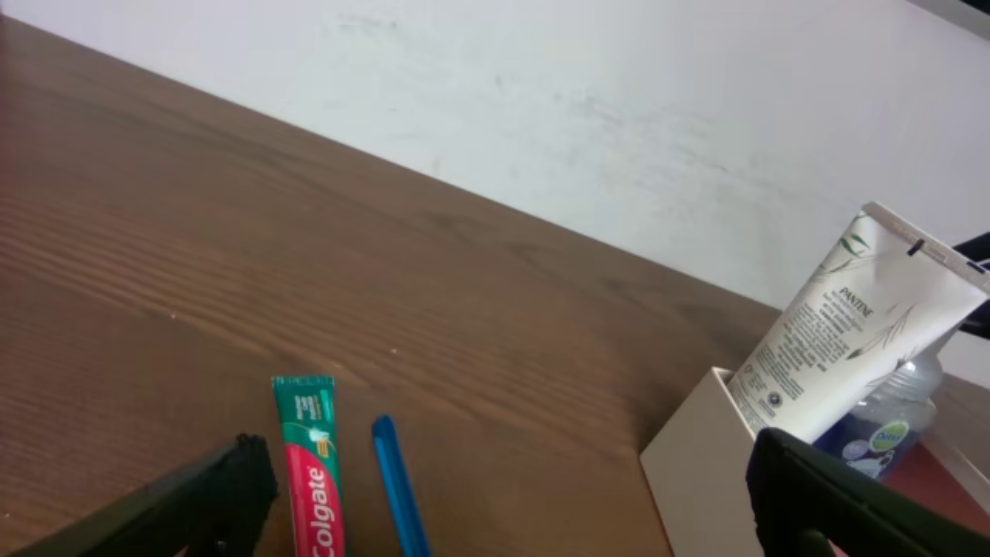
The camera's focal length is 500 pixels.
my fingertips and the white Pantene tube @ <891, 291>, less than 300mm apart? yep
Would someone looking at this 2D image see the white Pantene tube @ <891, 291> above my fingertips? yep
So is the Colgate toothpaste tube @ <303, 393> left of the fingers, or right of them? left
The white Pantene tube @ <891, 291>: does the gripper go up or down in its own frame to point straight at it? down
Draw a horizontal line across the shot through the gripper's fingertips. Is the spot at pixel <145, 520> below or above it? below
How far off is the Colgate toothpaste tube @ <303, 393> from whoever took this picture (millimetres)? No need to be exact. 283mm
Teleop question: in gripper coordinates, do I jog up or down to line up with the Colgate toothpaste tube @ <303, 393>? down
